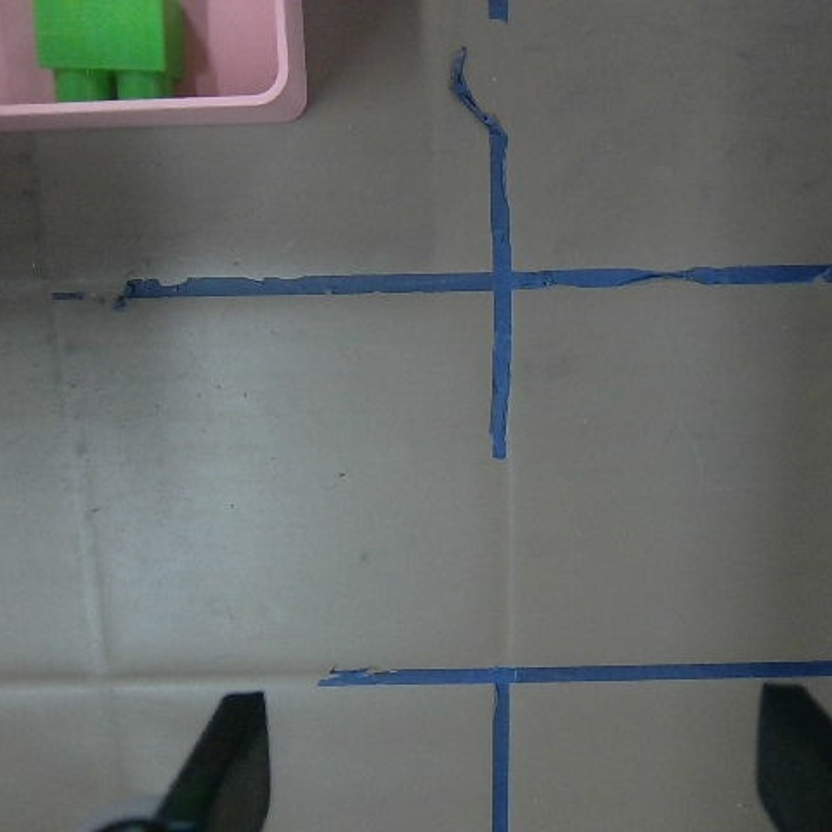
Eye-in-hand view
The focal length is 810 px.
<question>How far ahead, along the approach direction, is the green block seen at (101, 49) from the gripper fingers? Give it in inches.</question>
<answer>10.1 in from the fingertips.</answer>
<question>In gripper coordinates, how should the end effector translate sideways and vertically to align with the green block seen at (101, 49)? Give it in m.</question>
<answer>It's 0.183 m to the left and 0.210 m up in the gripper's frame.</answer>
